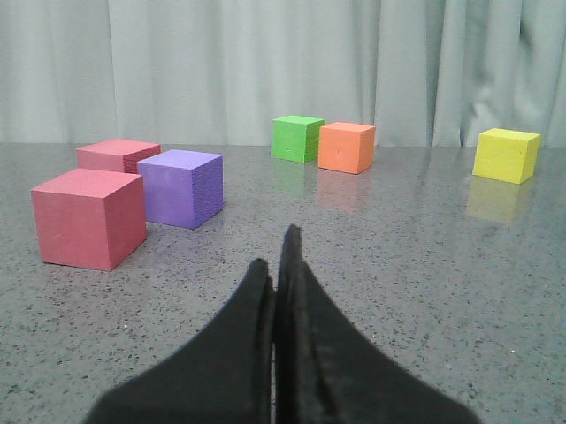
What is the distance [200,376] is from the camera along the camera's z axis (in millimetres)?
63

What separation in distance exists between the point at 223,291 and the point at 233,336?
9.38 inches

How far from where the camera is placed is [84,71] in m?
0.70

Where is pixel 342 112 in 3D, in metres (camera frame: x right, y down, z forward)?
(0.103, -0.139, 0.755)

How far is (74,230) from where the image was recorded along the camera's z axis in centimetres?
32.8

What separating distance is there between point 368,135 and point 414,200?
140 mm

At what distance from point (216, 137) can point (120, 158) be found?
0.33 metres

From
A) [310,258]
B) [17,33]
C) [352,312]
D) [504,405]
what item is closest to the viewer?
[504,405]

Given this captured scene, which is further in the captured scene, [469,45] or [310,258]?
[469,45]

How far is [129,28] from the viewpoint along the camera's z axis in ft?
2.24

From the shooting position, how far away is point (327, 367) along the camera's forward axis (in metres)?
0.07

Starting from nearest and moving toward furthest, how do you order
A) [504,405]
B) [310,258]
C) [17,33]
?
[504,405]
[310,258]
[17,33]

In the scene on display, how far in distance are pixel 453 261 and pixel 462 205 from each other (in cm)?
15.1

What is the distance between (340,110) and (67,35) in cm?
45.3

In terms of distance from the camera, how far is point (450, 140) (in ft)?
2.58

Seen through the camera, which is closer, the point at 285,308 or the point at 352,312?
the point at 285,308

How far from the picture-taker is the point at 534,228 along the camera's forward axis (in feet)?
1.43

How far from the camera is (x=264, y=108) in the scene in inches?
29.29

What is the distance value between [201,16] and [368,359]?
705mm

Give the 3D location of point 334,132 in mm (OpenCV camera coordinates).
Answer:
(71, -84, 600)

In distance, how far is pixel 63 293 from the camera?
0.30 metres

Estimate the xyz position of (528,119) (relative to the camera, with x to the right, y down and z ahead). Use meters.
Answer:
(0.441, -0.131, 0.788)
